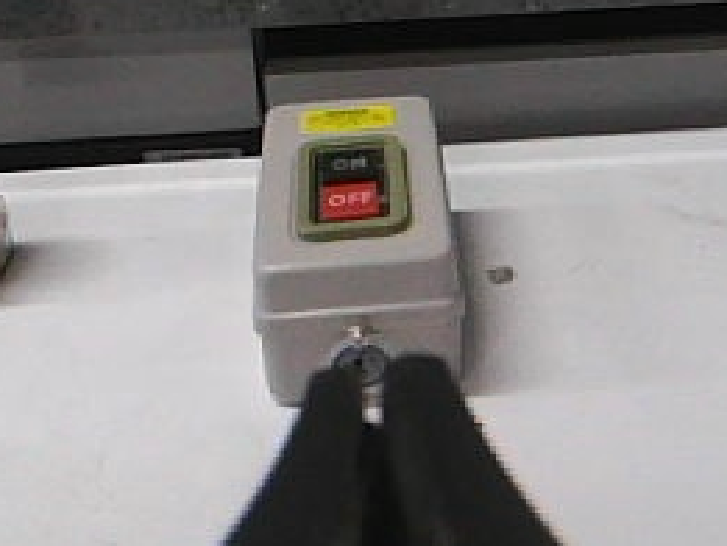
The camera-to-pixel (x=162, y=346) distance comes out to 435 mm.
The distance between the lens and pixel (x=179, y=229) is 492 mm.
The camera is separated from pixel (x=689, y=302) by 434 mm.
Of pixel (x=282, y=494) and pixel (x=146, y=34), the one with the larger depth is pixel (x=146, y=34).
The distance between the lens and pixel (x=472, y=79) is 522 mm.
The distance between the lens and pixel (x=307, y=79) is 523 mm.
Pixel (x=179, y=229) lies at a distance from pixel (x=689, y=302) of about 179 mm.
